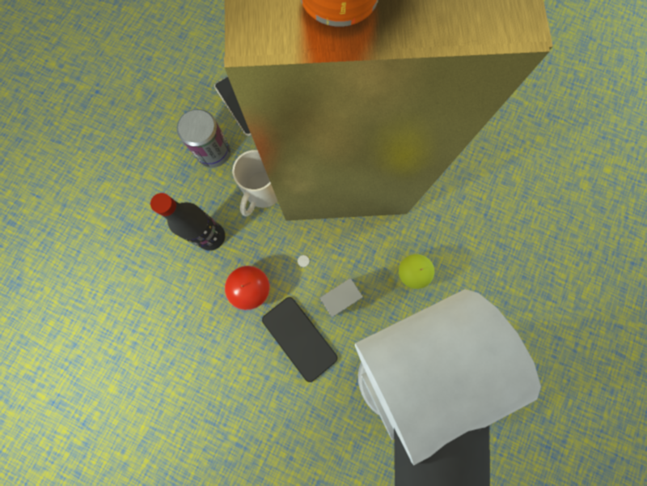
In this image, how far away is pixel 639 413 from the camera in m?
0.672

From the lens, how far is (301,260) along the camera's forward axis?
72.1 cm

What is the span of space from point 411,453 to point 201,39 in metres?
0.902

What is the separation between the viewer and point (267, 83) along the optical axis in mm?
295

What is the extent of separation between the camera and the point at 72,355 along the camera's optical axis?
687mm

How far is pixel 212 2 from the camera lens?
0.836 metres

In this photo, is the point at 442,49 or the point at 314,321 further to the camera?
the point at 314,321

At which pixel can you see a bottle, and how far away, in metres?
[189, 222], 0.569 metres

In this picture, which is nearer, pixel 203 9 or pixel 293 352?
pixel 293 352

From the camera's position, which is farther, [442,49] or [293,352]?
[293,352]

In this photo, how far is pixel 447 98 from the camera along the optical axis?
1.090 ft

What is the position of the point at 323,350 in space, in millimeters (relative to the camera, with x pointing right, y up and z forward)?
(-1, -205, 683)

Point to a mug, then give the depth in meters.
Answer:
[253,179], 0.751 meters

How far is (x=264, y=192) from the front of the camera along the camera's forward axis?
66.0 centimetres

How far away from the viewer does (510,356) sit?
0.268m

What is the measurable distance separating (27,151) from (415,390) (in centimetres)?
91.6

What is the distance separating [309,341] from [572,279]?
54.2cm

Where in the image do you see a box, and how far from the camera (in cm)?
(340, 297), 65.7 cm

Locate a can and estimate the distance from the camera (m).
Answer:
(204, 138), 0.654 m

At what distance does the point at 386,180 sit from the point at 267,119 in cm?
24.2

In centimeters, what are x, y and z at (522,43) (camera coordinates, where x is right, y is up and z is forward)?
(15.6, 15.6, 27.8)
